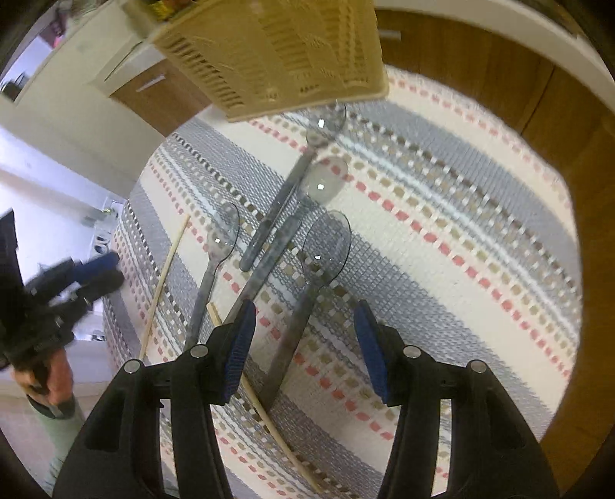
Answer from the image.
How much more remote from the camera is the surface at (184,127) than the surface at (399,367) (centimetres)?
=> 20.1 cm
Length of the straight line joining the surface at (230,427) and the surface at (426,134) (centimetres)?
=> 31.1 cm
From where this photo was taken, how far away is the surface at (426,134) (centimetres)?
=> 16.4 cm
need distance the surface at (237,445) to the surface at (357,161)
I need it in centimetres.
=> 27.6 cm
